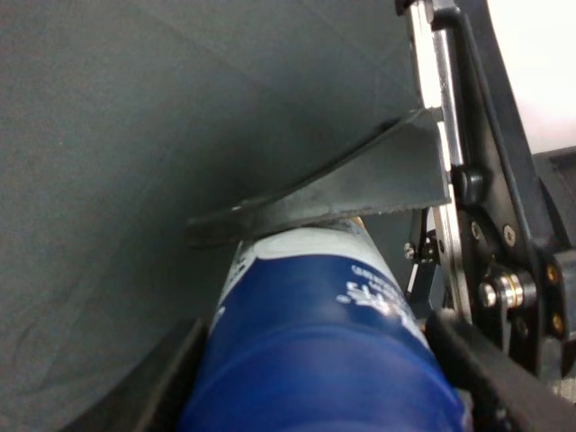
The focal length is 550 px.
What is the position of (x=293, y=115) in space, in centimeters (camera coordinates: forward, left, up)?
(47.0, -0.6, 8.4)

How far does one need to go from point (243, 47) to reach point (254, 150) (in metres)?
0.089

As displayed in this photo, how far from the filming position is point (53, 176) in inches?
14.33

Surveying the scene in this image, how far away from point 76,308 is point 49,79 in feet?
0.510

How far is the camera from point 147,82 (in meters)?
0.411

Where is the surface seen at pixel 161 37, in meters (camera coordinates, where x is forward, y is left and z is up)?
(0.419, 0.096, 0.134)

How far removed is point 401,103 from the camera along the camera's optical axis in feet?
1.784

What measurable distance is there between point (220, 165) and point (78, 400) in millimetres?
190

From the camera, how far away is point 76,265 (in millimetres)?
358

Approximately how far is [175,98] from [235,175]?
74 mm

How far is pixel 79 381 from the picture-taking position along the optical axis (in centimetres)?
34.3

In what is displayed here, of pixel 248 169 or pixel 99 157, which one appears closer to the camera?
pixel 99 157

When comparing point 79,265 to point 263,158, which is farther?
point 263,158

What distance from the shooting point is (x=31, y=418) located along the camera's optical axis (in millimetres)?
327

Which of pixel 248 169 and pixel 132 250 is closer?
pixel 132 250

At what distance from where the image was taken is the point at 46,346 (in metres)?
0.338

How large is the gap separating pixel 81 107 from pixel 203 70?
0.100 m

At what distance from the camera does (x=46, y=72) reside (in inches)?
14.74

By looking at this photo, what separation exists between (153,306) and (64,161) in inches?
4.50

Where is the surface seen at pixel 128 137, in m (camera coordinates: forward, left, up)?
(0.396, 0.114, 0.055)

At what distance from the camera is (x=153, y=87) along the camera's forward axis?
413mm
